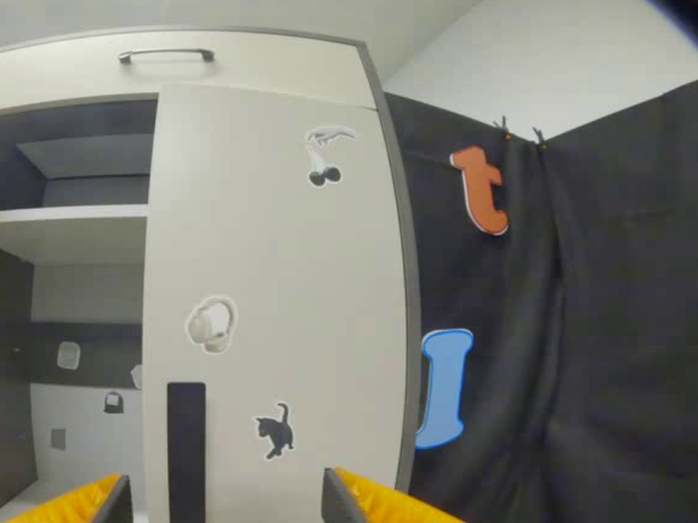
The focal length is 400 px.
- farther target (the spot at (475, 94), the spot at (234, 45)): spot at (475, 94)
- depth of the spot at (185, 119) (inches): 14.8
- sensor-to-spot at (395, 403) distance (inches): 15.0
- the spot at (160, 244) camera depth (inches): 12.9
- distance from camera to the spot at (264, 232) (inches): 14.6
